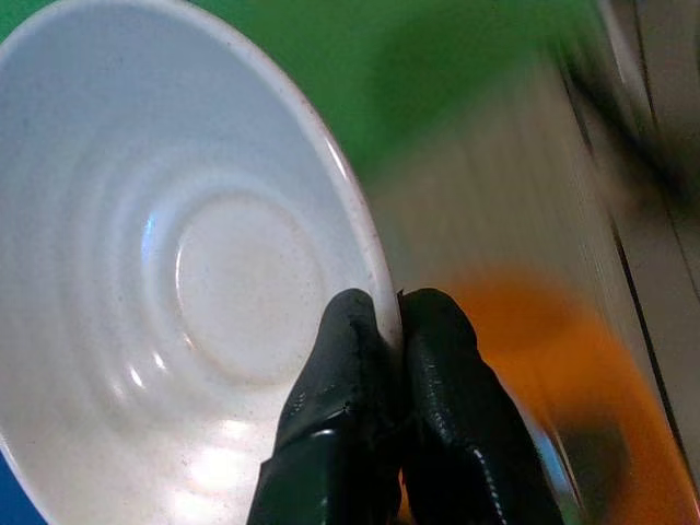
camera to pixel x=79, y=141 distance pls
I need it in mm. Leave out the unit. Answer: 143
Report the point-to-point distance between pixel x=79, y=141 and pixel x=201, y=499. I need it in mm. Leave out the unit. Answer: 126
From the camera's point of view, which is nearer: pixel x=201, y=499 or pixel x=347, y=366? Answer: pixel x=347, y=366
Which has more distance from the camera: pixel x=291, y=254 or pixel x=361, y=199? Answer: pixel x=291, y=254
